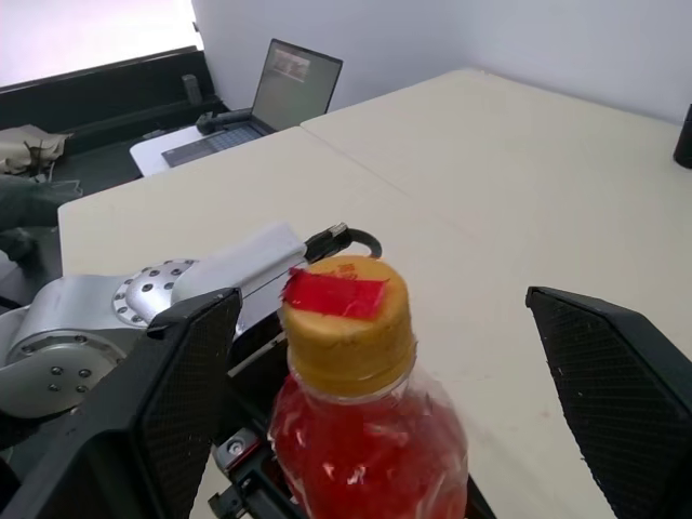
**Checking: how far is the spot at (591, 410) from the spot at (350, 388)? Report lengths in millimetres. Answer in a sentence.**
They're about 46 millimetres apart.

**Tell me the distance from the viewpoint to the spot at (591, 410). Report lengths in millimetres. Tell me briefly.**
Looks like 79 millimetres.

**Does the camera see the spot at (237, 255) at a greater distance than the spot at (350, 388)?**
yes

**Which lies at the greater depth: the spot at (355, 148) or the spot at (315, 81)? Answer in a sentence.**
My answer is the spot at (315, 81).

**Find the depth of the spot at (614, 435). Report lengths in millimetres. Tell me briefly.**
72 millimetres.

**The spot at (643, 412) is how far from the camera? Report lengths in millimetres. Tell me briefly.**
Somewhere near 65 millimetres.

